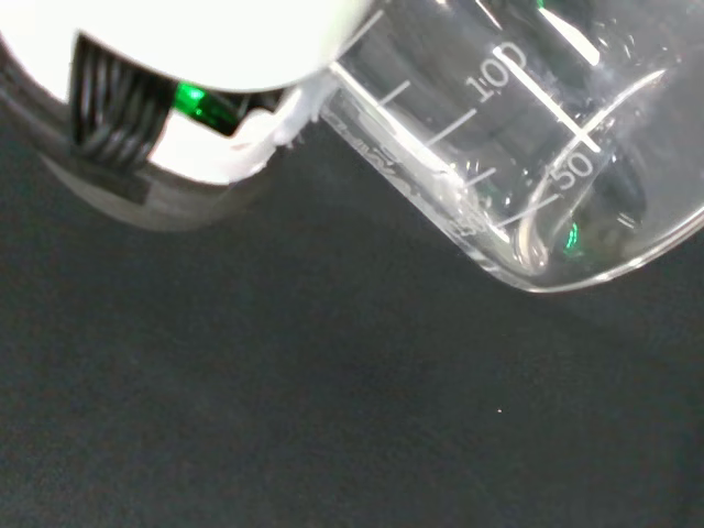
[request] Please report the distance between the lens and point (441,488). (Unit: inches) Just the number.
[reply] 9.4
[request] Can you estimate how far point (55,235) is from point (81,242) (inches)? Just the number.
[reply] 0.3
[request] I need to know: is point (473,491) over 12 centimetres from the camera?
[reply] Yes.
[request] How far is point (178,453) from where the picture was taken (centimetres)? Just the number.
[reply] 22.2
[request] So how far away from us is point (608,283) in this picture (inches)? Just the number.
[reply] 10.4
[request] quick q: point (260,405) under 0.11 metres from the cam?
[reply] No.
